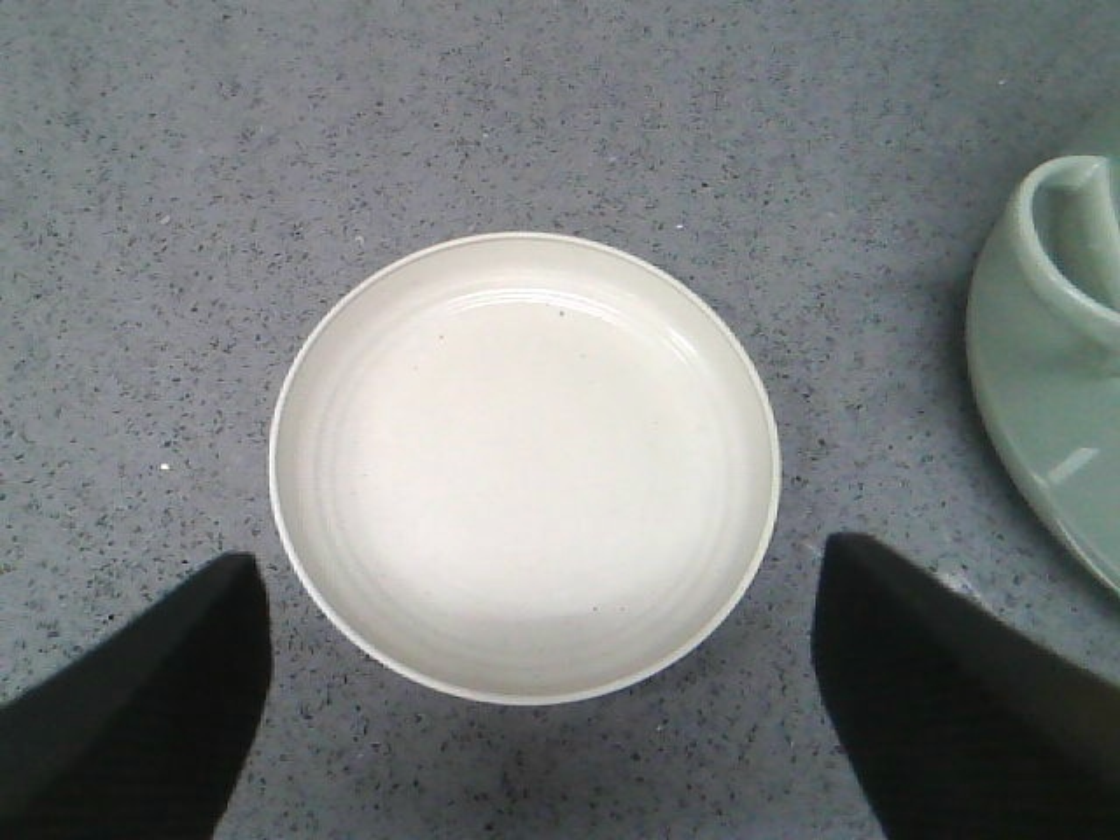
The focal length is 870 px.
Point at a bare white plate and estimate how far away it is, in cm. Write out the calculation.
Location: (527, 462)
Endpoints: (268, 469), (781, 469)
Size in pixels = 781 - 268 = 513 px
Physical size ≈ 19.1 cm
Depth = focal length * physical size / size in pixels = 870 * 19.1 / 513 = 32.4 cm
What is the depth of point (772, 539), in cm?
34.5
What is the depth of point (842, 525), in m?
0.35
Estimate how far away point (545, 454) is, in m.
0.35
